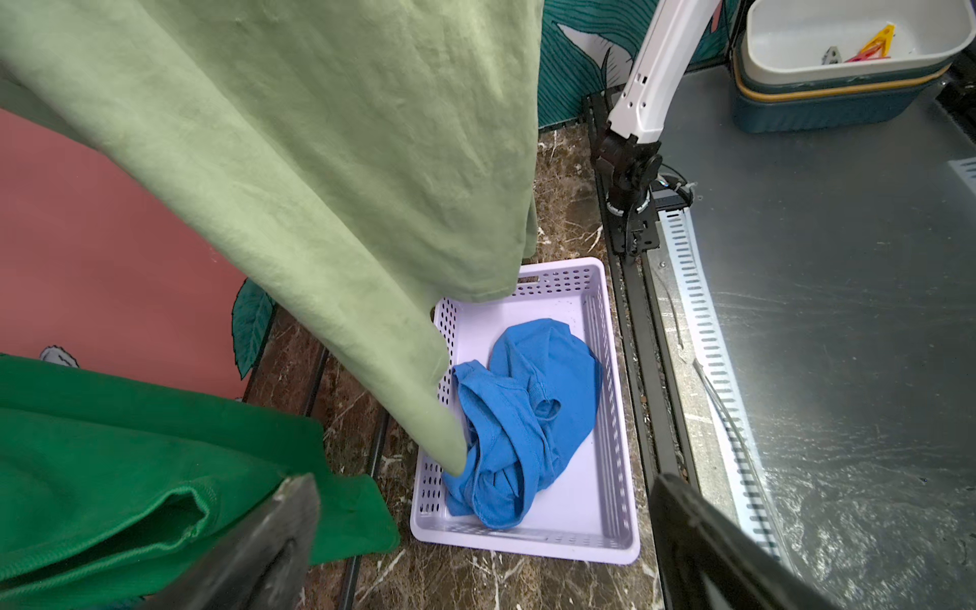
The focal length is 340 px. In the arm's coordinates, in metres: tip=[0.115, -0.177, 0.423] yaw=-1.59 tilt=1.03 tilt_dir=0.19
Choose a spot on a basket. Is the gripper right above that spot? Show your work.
Basket: at (581, 519)
Spot straight below the gripper: (586, 504)
Offset right in the image ≈ -0.009 m
Offset up in the image ≈ -0.015 m
Image right, in the arm's axes = (cos(yaw), sin(yaw)) = (cos(-1.59), sin(-1.59)) = (-0.019, -1.000)
Image up, in the arm's axes = (-sin(yaw), cos(yaw)) = (1.000, -0.019)
Move = offset right × image right + offset up × image up = -0.009 × (-0.019, -1.000) + (-0.015) × (1.000, -0.019) = (-0.015, 0.009) m
New position = tip + move = (0.115, -0.177) + (-0.015, 0.009) = (0.100, -0.168) m
Distance to move = √((-0.015)² + 0.009²) = 0.017 m
Lined up (within 0.02 m)? 0.017 < 0.02, so yes
